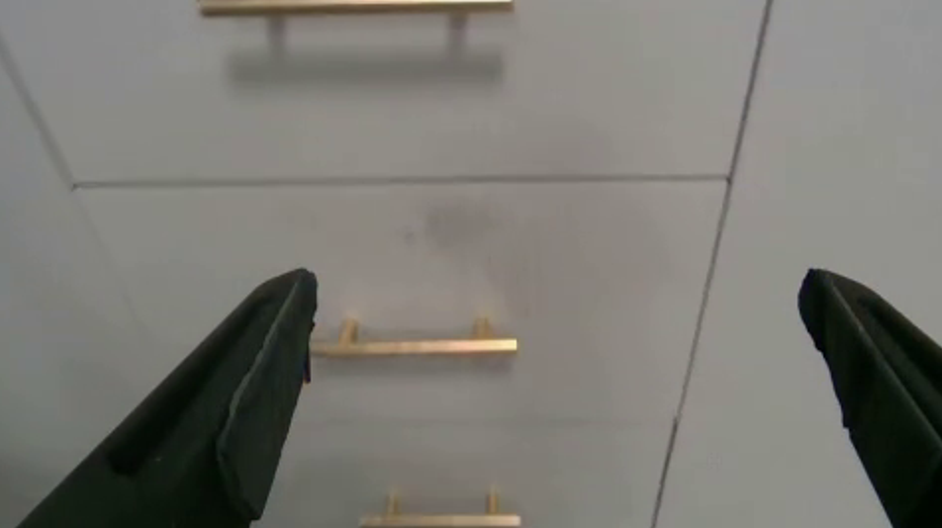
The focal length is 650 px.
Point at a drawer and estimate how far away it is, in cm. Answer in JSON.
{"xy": [584, 86], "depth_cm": 34.5}
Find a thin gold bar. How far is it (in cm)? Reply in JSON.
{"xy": [272, 2], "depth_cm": 28.7}
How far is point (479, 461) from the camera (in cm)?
57.3
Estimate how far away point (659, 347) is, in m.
0.48
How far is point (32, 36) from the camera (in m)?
0.32
